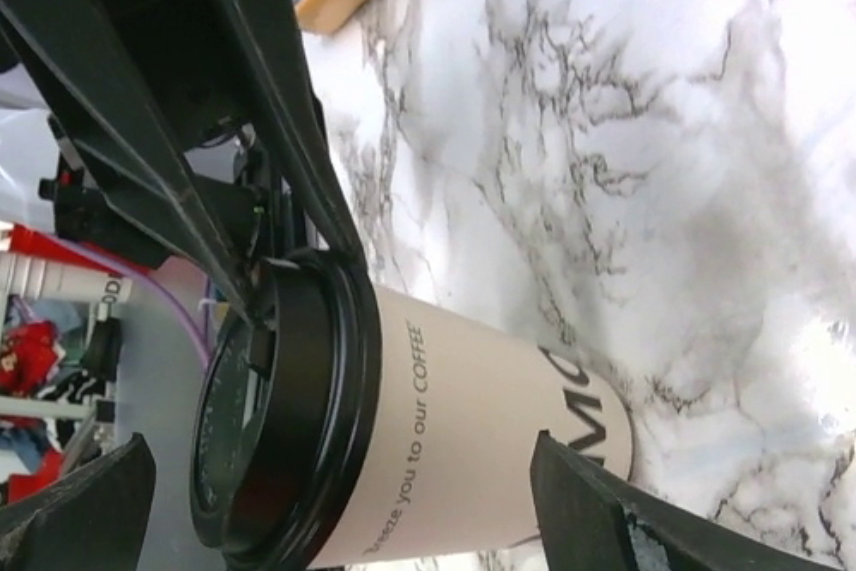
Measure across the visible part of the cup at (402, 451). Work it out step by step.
True size ~ 7.2 cm
Edges: (352, 564), (462, 318)
Size in pixels = sqrt((462 - 352)**2 + (564 - 318)**2) = 269 px
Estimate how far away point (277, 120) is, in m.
0.173
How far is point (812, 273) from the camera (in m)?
0.175
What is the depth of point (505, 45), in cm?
29.8
